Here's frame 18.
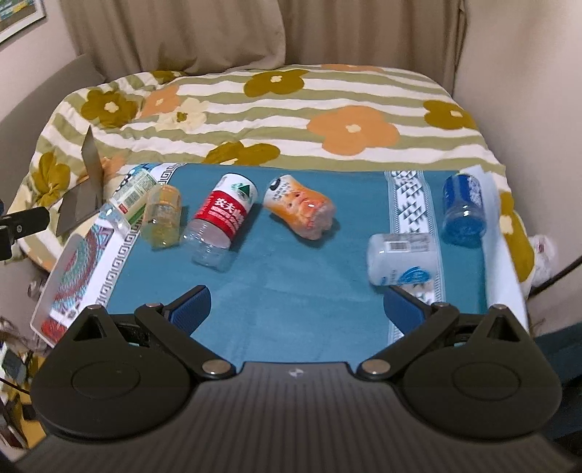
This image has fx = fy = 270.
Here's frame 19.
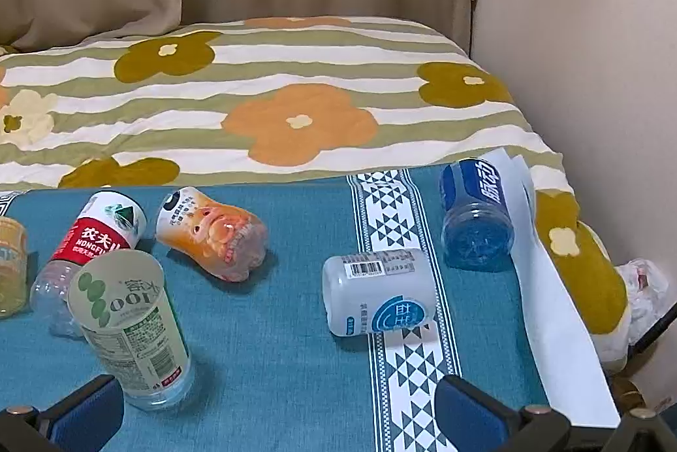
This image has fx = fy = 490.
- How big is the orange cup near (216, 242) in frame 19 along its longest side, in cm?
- It comes to about 9.7 centimetres.
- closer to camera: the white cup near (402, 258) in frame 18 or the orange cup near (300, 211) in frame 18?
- The closer one is the white cup.
